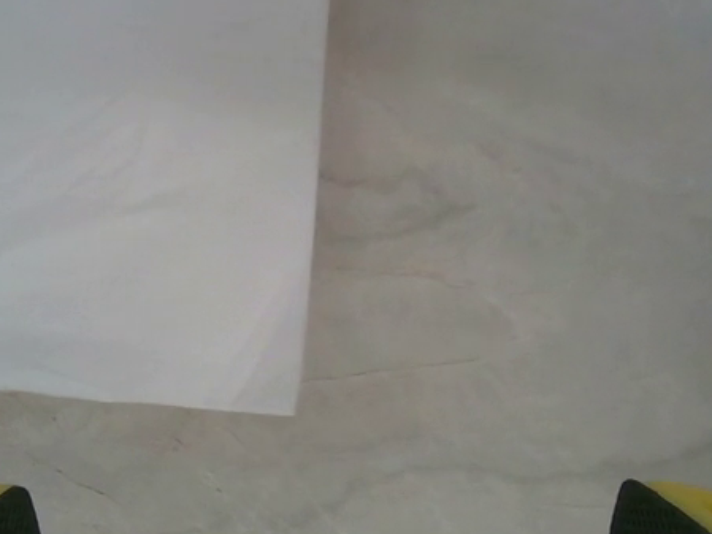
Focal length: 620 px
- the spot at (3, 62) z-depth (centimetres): 22.2
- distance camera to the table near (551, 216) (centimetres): 28.7
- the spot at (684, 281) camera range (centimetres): 28.7
